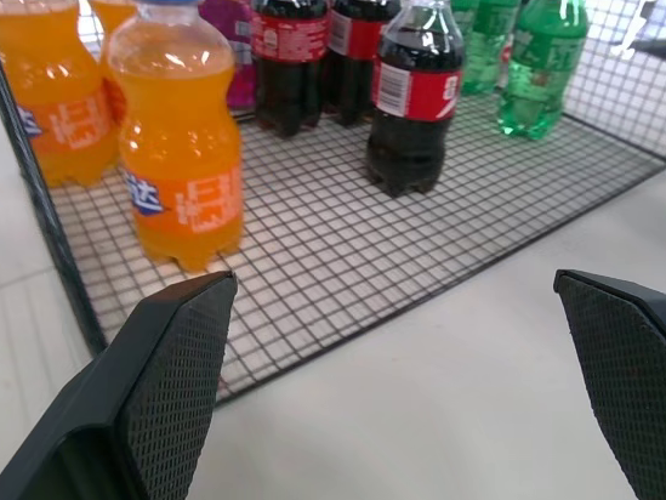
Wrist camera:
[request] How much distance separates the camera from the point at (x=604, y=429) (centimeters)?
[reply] 8.4 centimeters
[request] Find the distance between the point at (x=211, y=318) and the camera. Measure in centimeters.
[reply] 9.0 centimeters
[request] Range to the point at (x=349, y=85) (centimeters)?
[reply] 40.5 centimeters
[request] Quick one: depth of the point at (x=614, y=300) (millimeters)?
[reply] 81 millimeters
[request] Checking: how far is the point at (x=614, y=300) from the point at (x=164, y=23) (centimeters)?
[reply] 20.8 centimeters
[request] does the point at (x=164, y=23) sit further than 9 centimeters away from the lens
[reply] Yes
